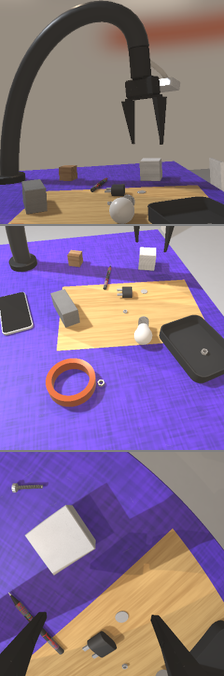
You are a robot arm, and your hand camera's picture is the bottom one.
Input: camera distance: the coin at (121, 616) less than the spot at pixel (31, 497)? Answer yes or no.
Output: no
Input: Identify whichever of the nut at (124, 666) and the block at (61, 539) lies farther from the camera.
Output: the nut
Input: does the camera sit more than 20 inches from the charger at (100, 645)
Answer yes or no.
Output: no
